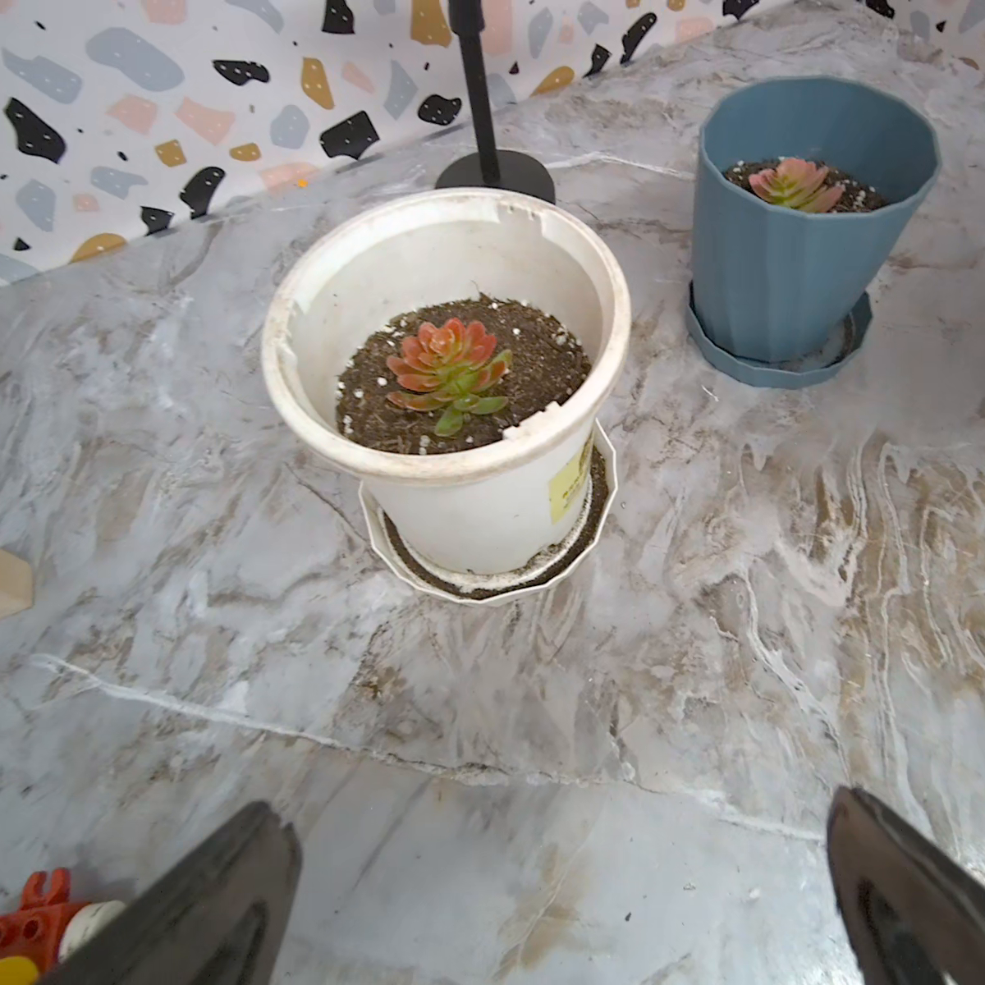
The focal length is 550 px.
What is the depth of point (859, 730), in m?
0.297
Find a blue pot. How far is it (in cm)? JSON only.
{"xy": [786, 268], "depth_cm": 32.0}
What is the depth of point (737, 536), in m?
0.349
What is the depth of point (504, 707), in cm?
30.8
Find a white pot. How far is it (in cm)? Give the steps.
Position in the image: (485, 504)
Edges: (266, 319), (595, 414)
Size in the image = √((595 - 266)² + (414 - 319)²) = 342 px
Physical size ≈ 15.5 cm
Depth = focal length × physical size / size in the image = 550 × 15.5 / 342 = 24.9 cm
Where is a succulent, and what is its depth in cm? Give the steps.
Position in the image: (447, 364)
Edges: (409, 336), (489, 413)
Size in the image = √((489 - 409)² + (413 - 336)²) = 111 px
Physical size ≈ 5.5 cm
Depth = focal length × physical size / size in the image = 550 × 5.5 / 111 = 27.3 cm
